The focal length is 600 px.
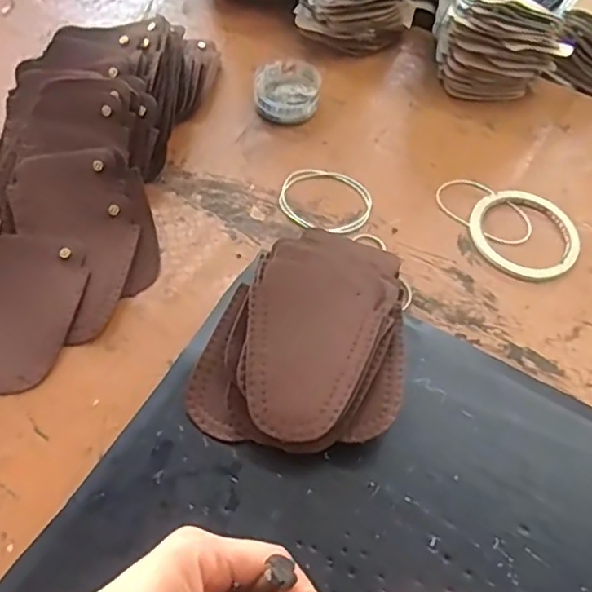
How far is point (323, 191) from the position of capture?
0.54 meters

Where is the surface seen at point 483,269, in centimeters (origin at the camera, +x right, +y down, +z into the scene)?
(15.8, -2.2, 50.8)

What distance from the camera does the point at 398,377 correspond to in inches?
15.58

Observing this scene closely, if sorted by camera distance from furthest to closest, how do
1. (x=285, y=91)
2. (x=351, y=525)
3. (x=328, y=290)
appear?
(x=285, y=91)
(x=328, y=290)
(x=351, y=525)

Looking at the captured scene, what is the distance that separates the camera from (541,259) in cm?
51.6

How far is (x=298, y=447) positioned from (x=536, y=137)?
0.41 meters

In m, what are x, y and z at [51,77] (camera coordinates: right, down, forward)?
(-0.213, -0.190, 0.525)

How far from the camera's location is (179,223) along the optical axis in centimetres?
51.1

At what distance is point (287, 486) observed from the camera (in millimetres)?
379

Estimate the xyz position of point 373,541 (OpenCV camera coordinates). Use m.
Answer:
(0.047, 0.149, 0.365)

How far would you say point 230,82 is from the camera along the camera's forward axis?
60.7 cm

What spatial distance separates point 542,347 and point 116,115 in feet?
1.30

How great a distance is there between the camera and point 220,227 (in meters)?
0.51

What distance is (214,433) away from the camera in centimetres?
39.2

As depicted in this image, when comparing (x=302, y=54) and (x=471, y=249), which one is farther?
(x=302, y=54)

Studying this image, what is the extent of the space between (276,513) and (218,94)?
40.7cm

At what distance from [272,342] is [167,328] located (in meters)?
0.10

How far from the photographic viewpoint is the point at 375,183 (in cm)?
55.2

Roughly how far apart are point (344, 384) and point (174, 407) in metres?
0.11

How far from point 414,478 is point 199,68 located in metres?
0.44

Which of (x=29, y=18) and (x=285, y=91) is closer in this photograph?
(x=285, y=91)

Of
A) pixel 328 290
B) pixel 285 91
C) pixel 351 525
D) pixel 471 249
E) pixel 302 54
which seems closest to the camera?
pixel 351 525

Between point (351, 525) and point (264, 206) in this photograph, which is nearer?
point (351, 525)
